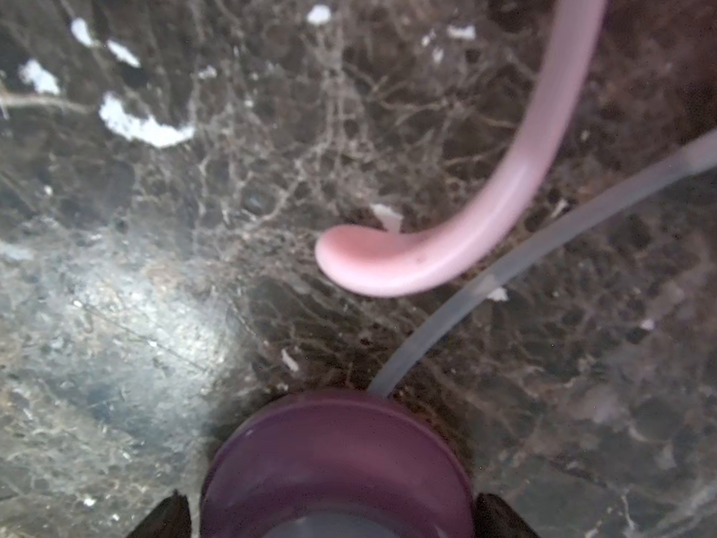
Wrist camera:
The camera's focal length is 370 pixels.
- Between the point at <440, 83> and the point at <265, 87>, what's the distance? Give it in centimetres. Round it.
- 4 centimetres
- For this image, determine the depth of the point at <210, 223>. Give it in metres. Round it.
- 0.09 metres
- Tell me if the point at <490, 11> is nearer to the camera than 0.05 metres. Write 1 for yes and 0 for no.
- 0
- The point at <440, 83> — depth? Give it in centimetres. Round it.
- 8 centimetres
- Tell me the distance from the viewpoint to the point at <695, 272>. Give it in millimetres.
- 93 millimetres
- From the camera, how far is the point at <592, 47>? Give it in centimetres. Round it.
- 8 centimetres
